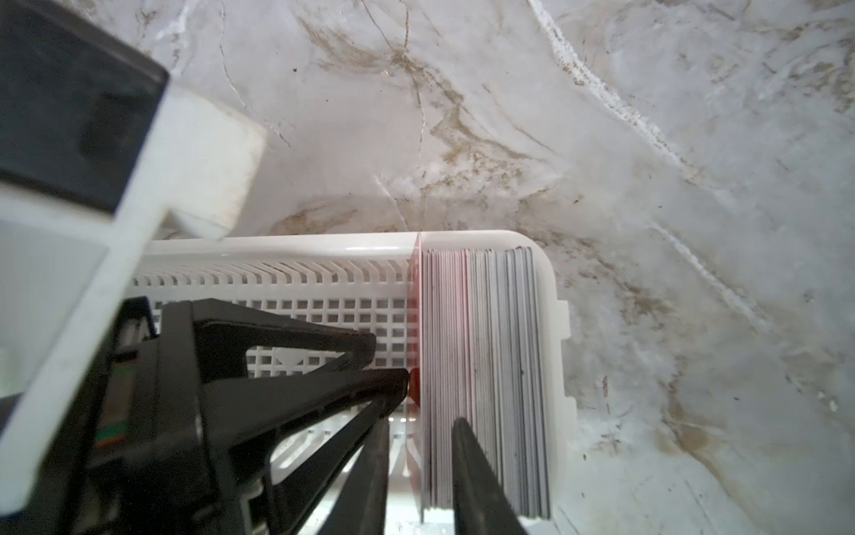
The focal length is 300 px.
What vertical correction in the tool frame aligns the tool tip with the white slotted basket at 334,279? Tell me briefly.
Roughly 0.2 centimeters up.
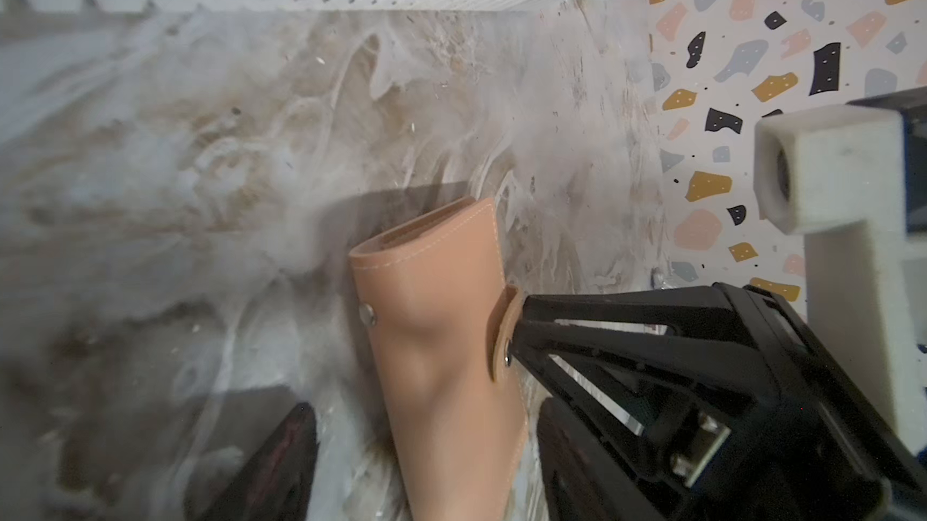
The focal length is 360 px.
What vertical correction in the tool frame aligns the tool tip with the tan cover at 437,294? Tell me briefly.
Roughly 2.0 centimeters up.
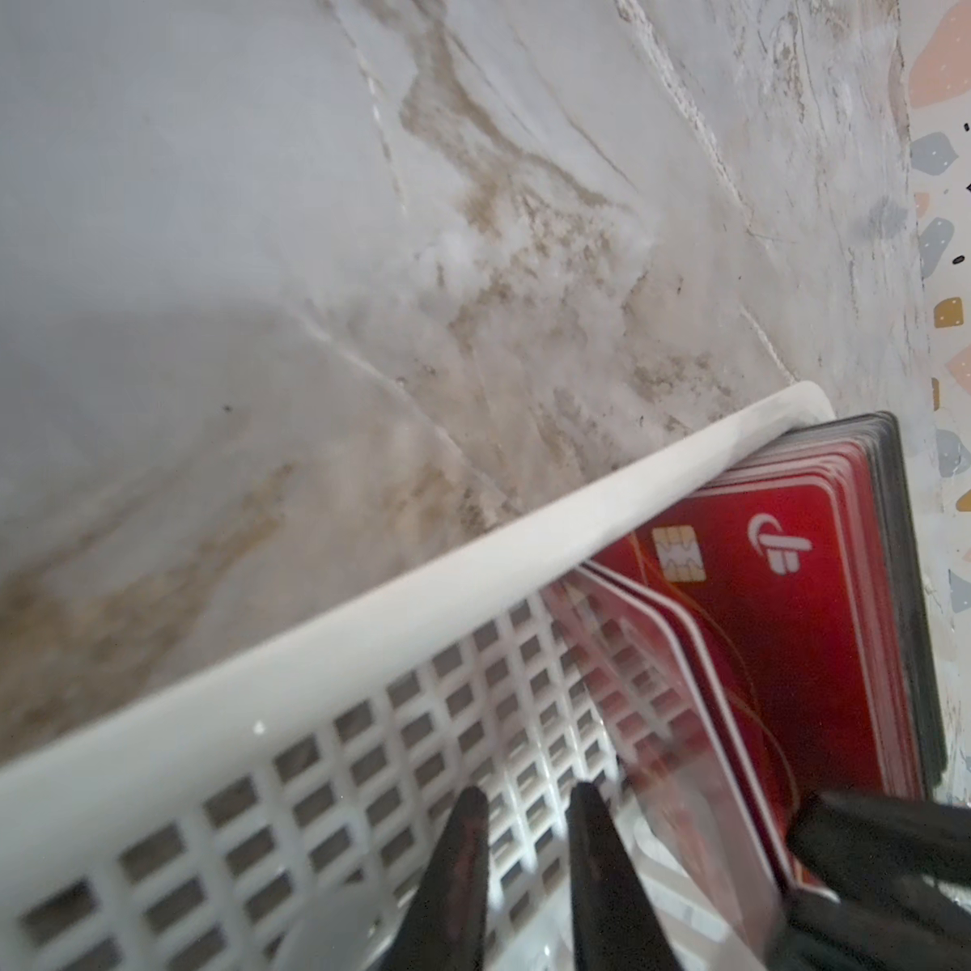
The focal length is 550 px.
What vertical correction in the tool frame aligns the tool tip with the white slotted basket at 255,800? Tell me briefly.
Roughly 1.9 centimeters up.
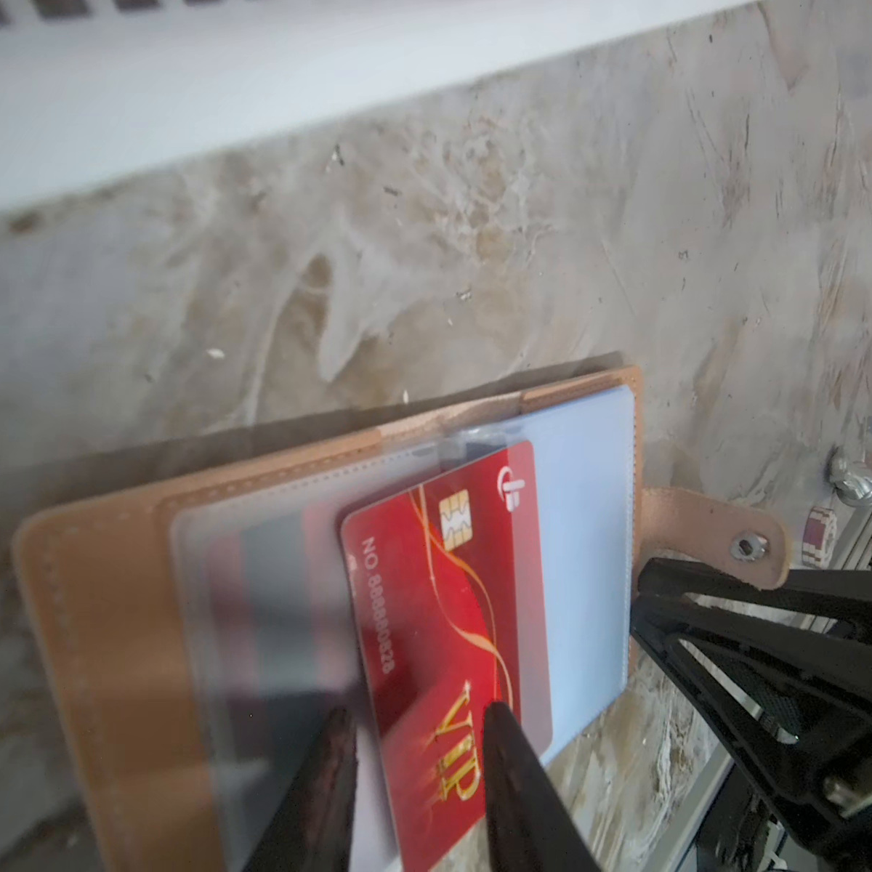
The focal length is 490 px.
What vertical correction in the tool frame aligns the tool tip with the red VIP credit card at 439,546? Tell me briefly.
Roughly 2.8 centimeters up.
